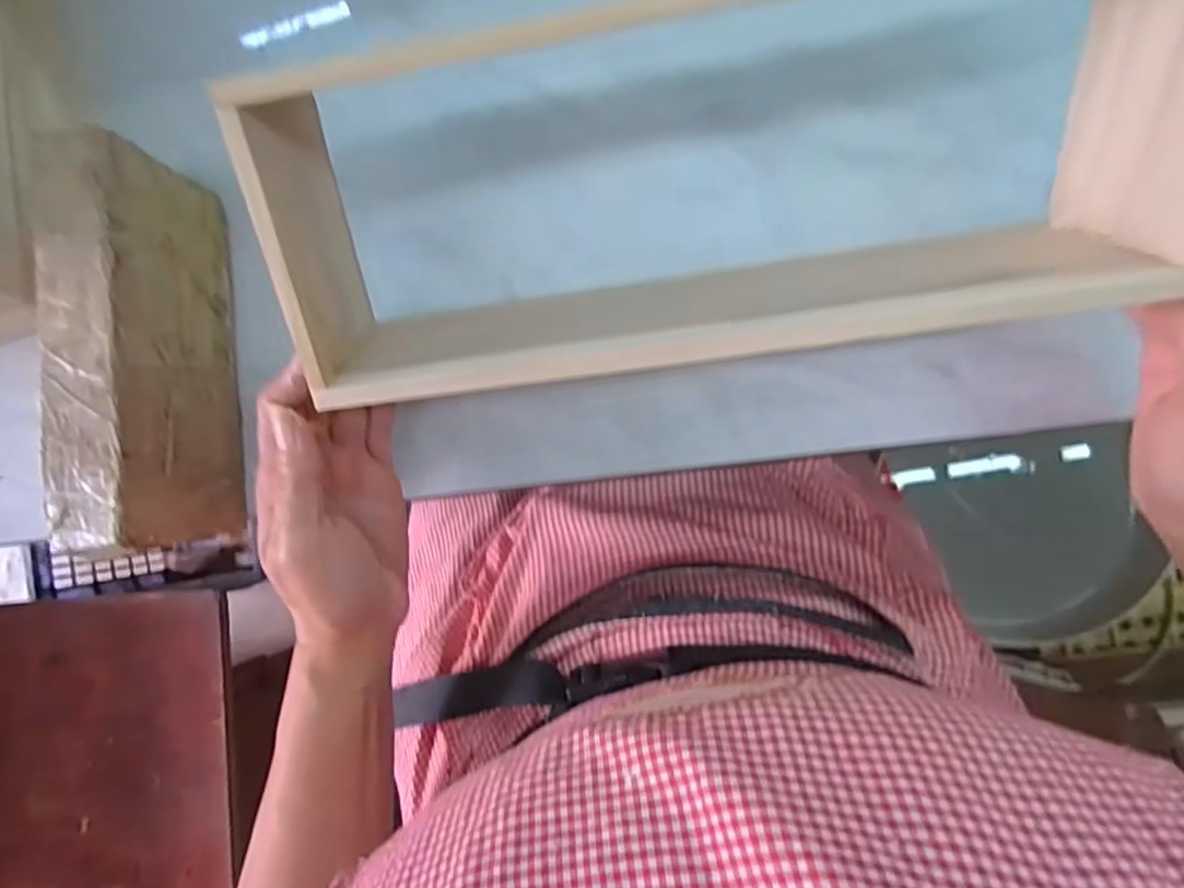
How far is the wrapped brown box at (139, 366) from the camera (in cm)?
37.8
